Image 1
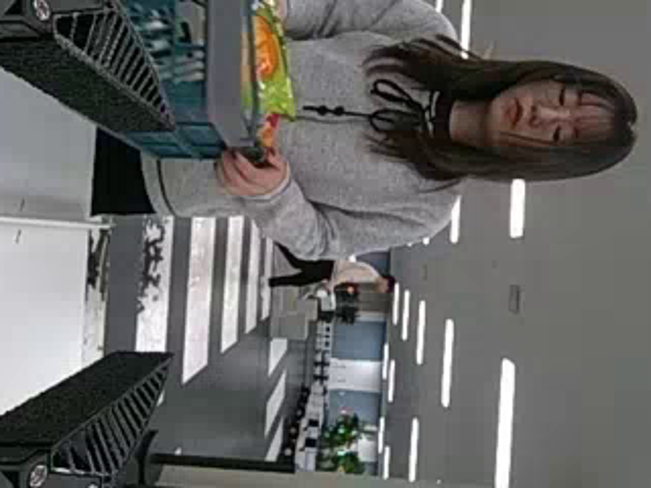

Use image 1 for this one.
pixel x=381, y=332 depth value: 15.60 meters.
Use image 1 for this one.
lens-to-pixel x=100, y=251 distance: 2.03 meters.
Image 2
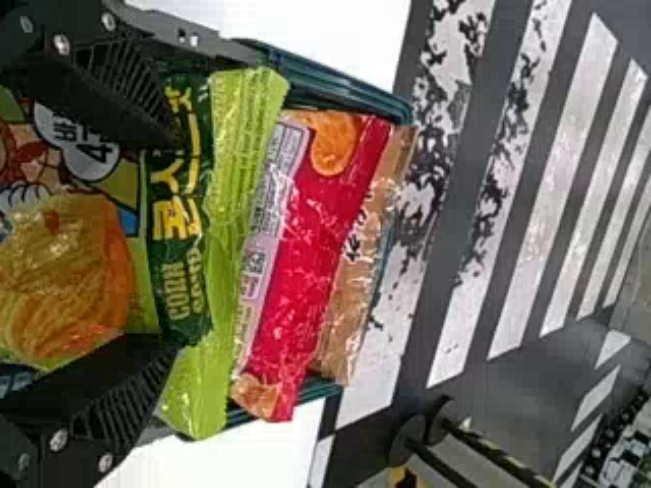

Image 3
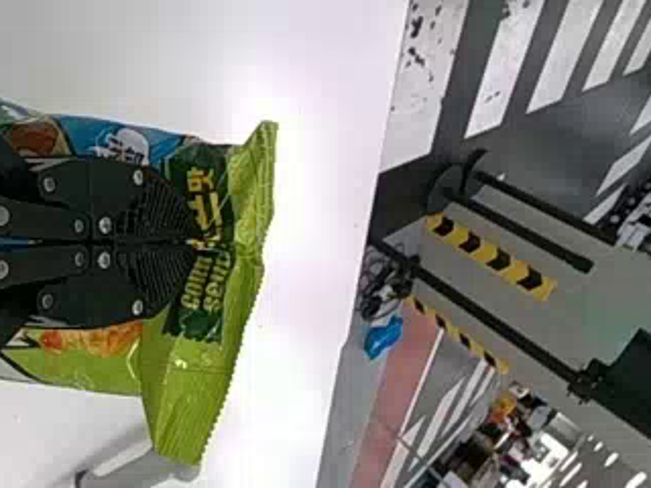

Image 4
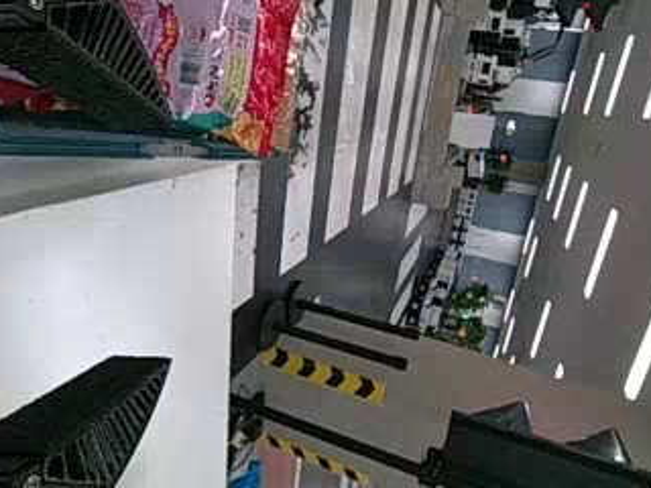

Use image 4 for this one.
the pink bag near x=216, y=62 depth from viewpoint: 0.32 meters.
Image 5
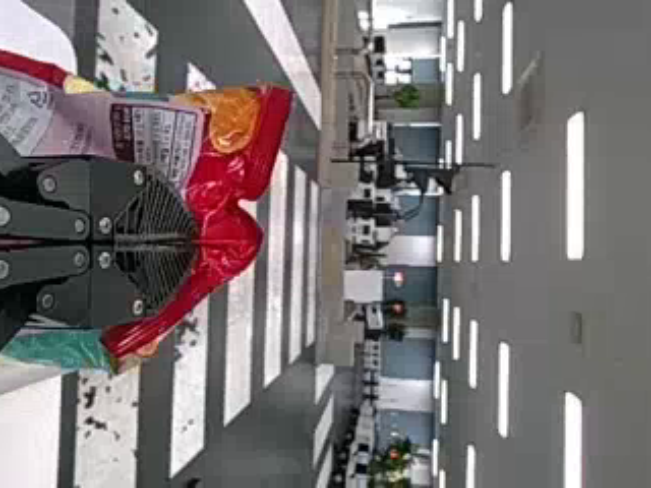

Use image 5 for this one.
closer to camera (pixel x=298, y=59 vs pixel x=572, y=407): Pixel x=572, y=407.
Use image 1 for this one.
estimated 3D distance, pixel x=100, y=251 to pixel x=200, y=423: 2.18 meters.
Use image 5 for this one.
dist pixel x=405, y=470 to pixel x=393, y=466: 0.30 meters.
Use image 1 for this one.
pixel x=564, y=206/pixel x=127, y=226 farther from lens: Pixel x=564, y=206.
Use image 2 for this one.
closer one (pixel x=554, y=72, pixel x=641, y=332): Pixel x=554, y=72.
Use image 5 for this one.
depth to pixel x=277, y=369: 4.45 meters.
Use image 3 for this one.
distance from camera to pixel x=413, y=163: 2.23 meters.
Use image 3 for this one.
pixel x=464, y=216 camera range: 2.65 meters.
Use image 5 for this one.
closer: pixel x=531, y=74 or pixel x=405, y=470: Pixel x=531, y=74.
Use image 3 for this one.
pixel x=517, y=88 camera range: 2.60 meters.
